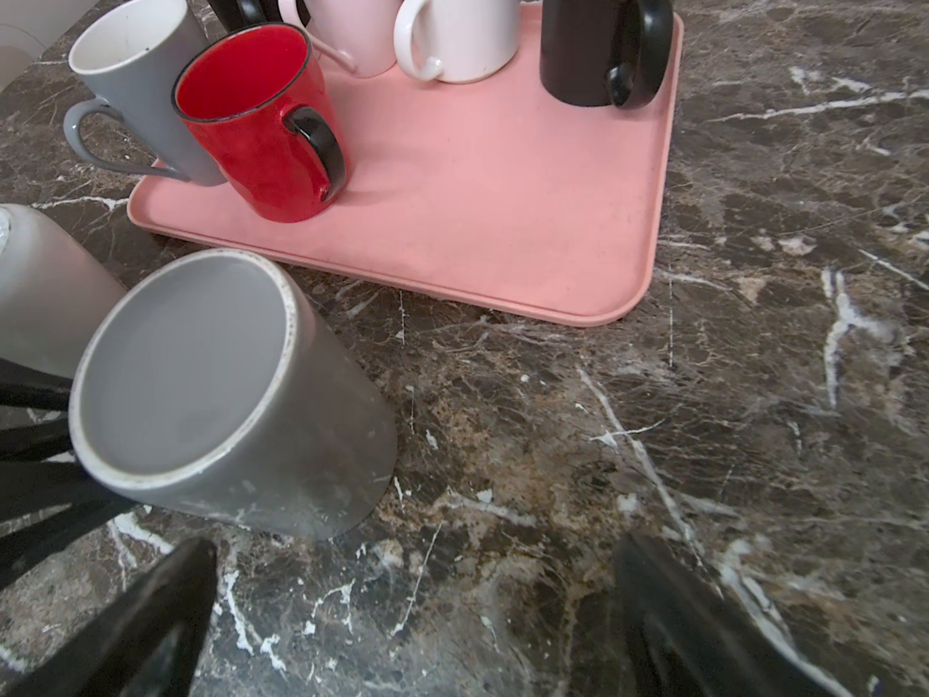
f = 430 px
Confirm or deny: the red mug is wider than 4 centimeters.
Yes

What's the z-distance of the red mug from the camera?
24.8 centimeters

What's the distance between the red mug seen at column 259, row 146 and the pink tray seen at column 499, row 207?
14.9 centimeters

